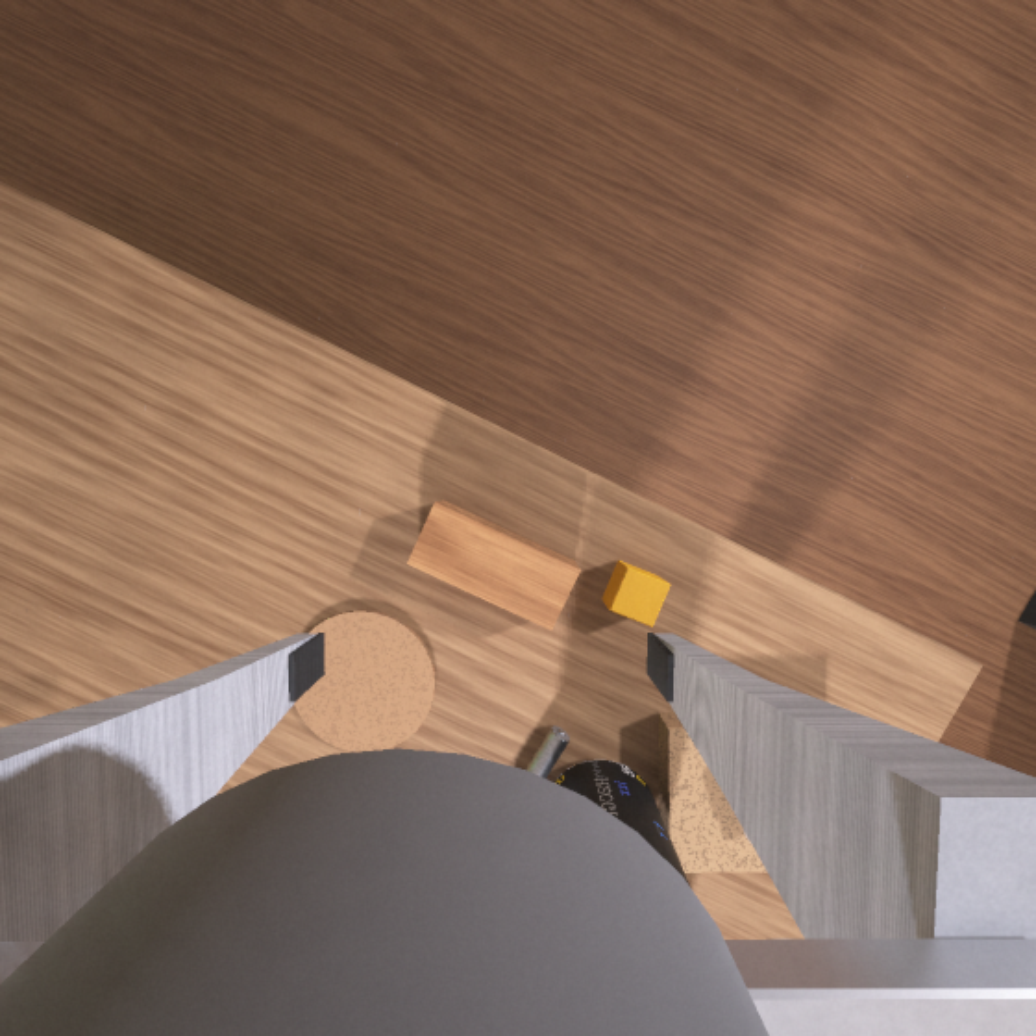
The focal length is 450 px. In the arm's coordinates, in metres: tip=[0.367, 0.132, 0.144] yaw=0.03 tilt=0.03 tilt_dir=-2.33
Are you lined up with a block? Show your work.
Block: at (494, 563)
Going straight down, the gripper lands at: (502, 584)
Offset right in the picture ≈ -0.005 m
Offset up in the picture ≈ 0.012 m
Picture right, in the arm's axes = (cos(yaw), sin(yaw)) = (cos(0.03), sin(0.03)) = (1.000, 0.030)
Picture up, in the arm's axes = (-sin(yaw), cos(yaw)) = (-0.030, 1.000)
Move = offset right × picture right + offset up × picture up = -0.005 × (1.000, 0.030) + 0.012 × (-0.030, 1.000) = (-0.005, 0.012) m
Goal = tip + move = (0.367, 0.132) + (-0.005, 0.012) = (0.362, 0.144) m
Length of the move = √((-0.005)² + 0.012²) = 0.013 m
Lined up (within 0.02 m)? 0.013 < 0.02, so yes
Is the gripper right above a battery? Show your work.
Battery: at (548, 752)
Going straight down, the gripper lands at: (502, 584)
Offset right in the picture ≈ 0.029 m
Offset up in the picture ≈ -0.111 m
Picture right, in the arm's axes = (cos(yaw), sin(yaw)) = (cos(0.03), sin(0.03)) = (1.000, 0.030)
Picture up, in the arm's axes = (-sin(yaw), cos(yaw)) = (-0.030, 1.000)
Move = offset right × picture right + offset up × picture up = 0.029 × (1.000, 0.030) + (-0.111) × (-0.030, 1.000) = (0.032, -0.110) m
Goal = tip + move = (0.367, 0.132) + (0.032, -0.110) = (0.399, 0.022) m
Length of the move = √(0.032² + (-0.110)²) = 0.115 m
Lined up (within 0.02 m)? 0.115 ≥ 0.02, so no
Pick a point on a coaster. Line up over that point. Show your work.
Coaster: at (369, 683)
Going straight down, the gripper lands at: (502, 584)
Offset right in the picture ≈ -0.088 m
Offset up in the picture ≈ -0.072 m
Picture right, in the arm's axes = (cos(yaw), sin(yaw)) = (cos(0.03), sin(0.03)) = (1.000, 0.030)
Picture up, in the arm's axes = (-sin(yaw), cos(yaw)) = (-0.030, 1.000)
Move = offset right × picture right + offset up × picture up = -0.088 × (1.000, 0.030) + (-0.072) × (-0.030, 1.000) = (-0.086, -0.075) m
Goal = tip + move = (0.367, 0.132) + (-0.086, -0.075) = (0.281, 0.057) m
Length of the move = √((-0.086)² + (-0.075)²) = 0.114 m
Lined up before the move (within 0.02 m)? 0.114 ≥ 0.02, so no
